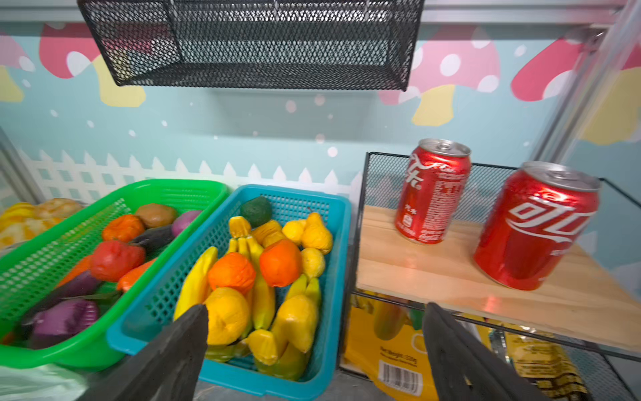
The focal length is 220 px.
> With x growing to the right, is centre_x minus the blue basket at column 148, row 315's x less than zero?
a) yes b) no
b
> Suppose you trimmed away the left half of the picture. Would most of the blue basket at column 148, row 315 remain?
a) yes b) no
b
